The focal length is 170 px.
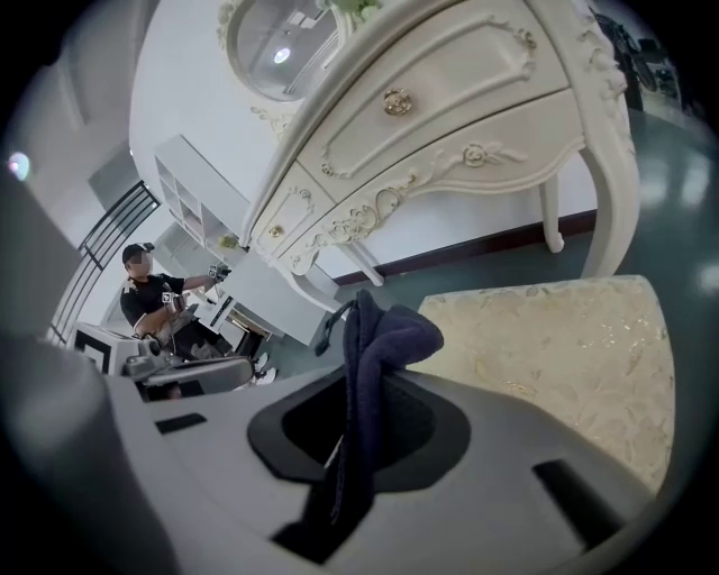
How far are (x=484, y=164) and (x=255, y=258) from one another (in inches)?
50.10

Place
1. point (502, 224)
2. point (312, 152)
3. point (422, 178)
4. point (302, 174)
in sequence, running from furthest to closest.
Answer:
point (502, 224)
point (302, 174)
point (312, 152)
point (422, 178)

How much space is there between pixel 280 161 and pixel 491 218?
76.8 cm

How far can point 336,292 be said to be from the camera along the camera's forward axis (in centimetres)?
147.7

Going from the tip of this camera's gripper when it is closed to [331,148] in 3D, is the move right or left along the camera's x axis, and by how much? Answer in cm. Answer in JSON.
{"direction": "left", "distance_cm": 4.2}

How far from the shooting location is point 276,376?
1277 millimetres

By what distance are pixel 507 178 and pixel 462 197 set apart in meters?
0.526

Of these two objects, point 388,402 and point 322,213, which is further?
point 322,213

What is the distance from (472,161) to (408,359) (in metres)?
0.225

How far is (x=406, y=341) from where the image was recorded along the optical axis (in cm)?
9.6

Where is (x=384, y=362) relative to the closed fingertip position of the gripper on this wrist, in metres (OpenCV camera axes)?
(0.020, -0.006, -0.014)

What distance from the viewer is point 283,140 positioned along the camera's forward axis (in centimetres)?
22.0

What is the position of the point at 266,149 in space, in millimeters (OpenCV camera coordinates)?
(-483, -666, 659)

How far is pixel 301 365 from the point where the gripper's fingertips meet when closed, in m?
1.277

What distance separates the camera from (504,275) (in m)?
0.596

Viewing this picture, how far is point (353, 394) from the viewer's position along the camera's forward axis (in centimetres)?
8.6

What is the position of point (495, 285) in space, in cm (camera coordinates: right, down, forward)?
(56.3, 1.9, 60.4)

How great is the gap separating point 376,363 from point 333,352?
1036mm

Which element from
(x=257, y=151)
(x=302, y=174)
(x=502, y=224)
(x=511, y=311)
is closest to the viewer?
(x=511, y=311)

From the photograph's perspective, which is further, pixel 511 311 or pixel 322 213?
pixel 322 213

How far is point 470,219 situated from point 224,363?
0.856 metres

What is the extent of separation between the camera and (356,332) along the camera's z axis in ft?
0.348

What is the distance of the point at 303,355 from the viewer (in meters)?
1.214

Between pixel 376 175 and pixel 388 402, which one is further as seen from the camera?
pixel 376 175

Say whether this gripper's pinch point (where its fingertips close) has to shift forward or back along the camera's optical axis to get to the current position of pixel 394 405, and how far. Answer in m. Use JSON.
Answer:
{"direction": "back", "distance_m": 0.031}

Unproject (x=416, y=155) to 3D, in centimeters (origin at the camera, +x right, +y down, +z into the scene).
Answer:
(7.2, -16.9, 19.0)

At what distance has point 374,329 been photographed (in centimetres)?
10.7
